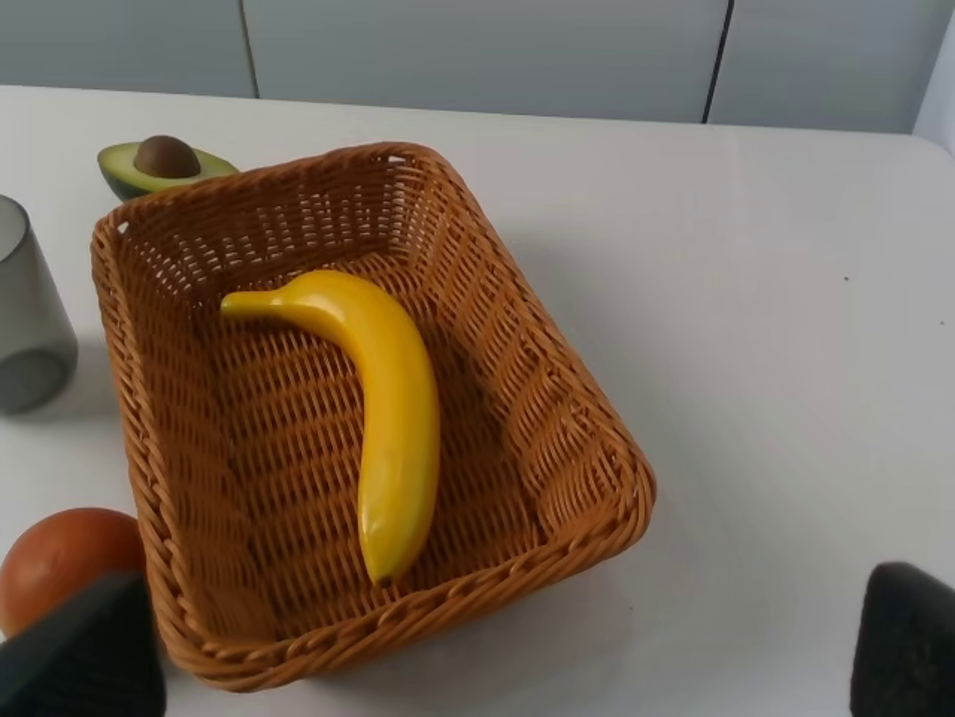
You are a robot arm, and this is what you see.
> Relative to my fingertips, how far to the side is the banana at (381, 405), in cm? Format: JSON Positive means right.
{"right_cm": -4.8}
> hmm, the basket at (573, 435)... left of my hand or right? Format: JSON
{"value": "right"}
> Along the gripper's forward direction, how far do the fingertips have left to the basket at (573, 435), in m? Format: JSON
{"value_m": 0.267}
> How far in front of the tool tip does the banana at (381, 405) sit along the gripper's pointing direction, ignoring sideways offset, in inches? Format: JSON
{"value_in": 11.2}
